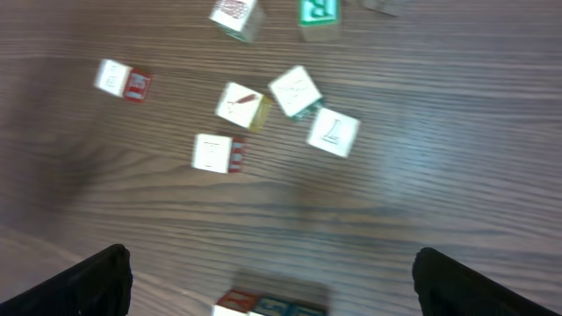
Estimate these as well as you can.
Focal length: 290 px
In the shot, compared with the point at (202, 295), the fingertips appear higher.
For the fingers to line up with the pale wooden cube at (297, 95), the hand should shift 1.3 centimetres right.
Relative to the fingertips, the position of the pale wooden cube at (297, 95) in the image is higher.
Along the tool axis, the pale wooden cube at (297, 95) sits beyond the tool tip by 14.6 centimetres.
